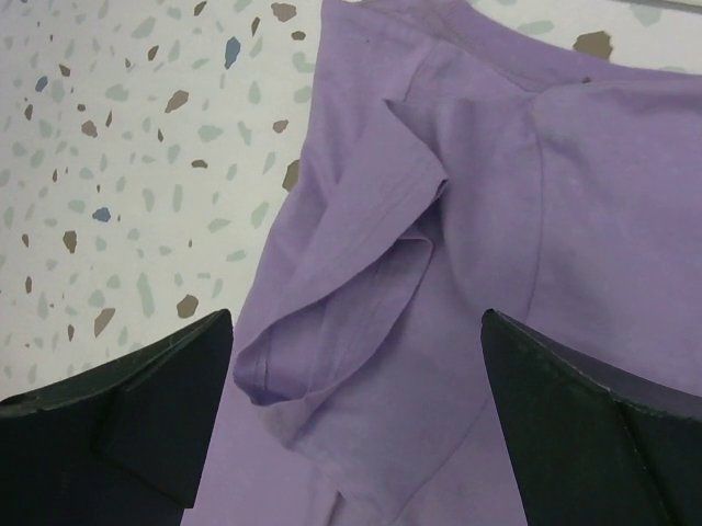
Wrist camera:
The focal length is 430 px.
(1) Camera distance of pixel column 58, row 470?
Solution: 64 millimeters.
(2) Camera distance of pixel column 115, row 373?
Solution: 90 millimeters.
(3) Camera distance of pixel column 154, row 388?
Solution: 93 millimeters.
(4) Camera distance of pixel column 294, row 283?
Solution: 236 millimeters.
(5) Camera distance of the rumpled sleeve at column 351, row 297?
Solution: 230 millimeters.
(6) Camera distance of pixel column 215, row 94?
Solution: 288 millimeters.
